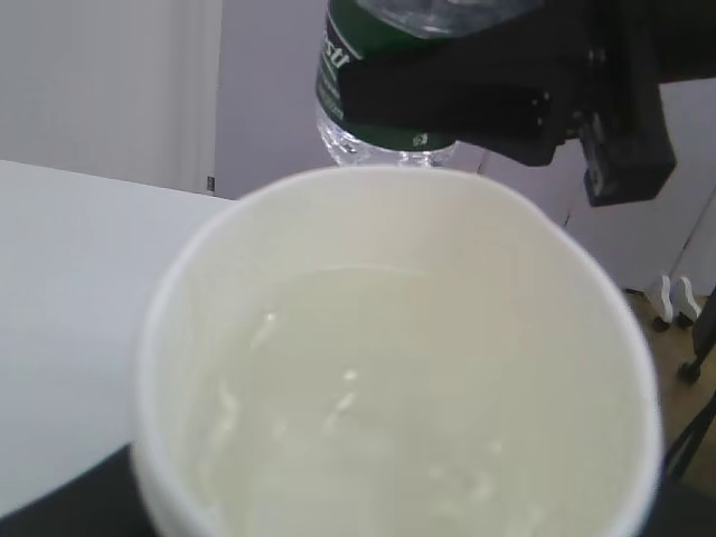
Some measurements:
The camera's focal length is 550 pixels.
The surface at (652, 210) sits 1834 millimetres from the camera.
Measured from the camera, the closer of the surface at (68, 26) and the surface at (199, 48) is the surface at (68, 26).
The range from the camera to the surface at (192, 159) is 1451 millimetres.
The photo places the surface at (563, 436) at a depth of 85 millimetres.
